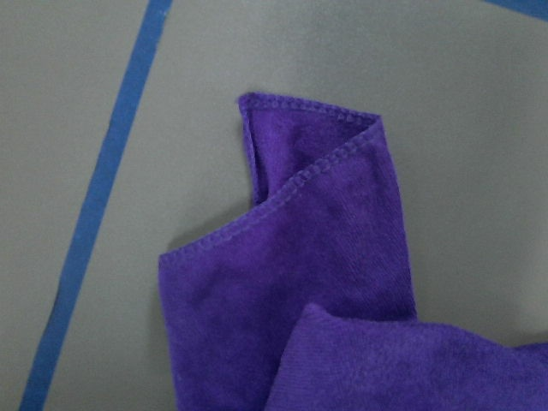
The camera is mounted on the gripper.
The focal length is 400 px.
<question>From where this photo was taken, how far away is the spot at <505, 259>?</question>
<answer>About 17.6 centimeters.</answer>
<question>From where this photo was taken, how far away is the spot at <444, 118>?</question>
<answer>About 17.6 centimeters.</answer>
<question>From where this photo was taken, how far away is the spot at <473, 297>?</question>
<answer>About 17.6 centimeters.</answer>
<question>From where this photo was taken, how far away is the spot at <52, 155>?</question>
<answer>About 17.3 centimeters.</answer>
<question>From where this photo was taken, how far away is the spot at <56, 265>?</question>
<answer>About 17.2 centimeters.</answer>
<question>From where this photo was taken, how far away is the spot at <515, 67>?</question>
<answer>About 17.7 centimeters.</answer>
